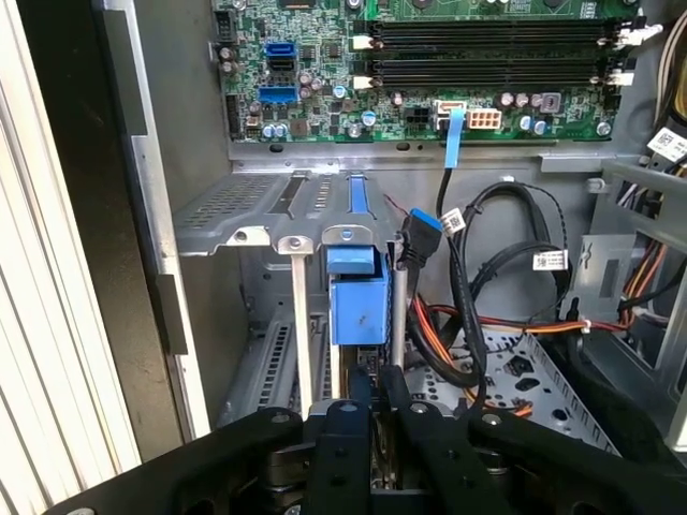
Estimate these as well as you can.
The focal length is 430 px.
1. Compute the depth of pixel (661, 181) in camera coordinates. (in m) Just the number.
0.225
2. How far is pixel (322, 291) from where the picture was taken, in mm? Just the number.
334
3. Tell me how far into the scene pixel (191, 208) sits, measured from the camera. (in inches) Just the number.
7.9
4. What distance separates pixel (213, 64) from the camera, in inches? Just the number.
9.7
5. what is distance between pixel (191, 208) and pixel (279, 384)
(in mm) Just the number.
121
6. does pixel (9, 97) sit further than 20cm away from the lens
yes
